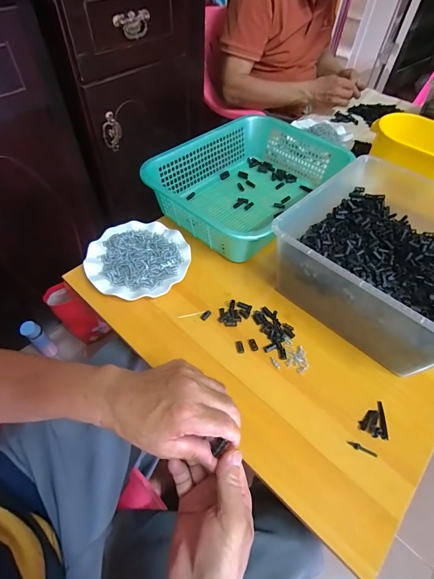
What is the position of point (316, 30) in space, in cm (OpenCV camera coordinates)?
(31.8, -83.1, 101.5)

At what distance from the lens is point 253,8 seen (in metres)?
0.858

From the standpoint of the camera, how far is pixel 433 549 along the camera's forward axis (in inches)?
29.30

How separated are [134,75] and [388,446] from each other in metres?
0.873

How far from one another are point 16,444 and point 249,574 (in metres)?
0.355

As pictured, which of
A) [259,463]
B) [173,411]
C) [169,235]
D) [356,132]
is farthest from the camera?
[356,132]

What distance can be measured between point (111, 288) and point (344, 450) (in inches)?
16.52

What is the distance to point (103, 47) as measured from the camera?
63.5 cm

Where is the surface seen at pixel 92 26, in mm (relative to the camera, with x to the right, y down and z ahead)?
(-239, -502, 597)

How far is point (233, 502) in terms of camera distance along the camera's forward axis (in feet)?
0.876

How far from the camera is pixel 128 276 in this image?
20.95 inches

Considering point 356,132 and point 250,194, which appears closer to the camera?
point 250,194

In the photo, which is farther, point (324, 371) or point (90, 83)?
point (90, 83)

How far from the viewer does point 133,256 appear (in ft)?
1.808

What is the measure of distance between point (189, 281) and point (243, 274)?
9.9cm

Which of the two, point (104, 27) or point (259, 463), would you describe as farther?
point (104, 27)

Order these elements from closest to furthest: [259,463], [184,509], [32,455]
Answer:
[184,509]
[259,463]
[32,455]

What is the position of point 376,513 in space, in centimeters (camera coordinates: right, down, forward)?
(18.4, 25.9, 35.6)

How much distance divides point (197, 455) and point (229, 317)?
0.249 m

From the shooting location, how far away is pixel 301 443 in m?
0.405

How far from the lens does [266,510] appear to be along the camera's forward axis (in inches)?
17.15

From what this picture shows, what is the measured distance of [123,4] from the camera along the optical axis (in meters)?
0.620

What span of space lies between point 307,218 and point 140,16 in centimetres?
56.0
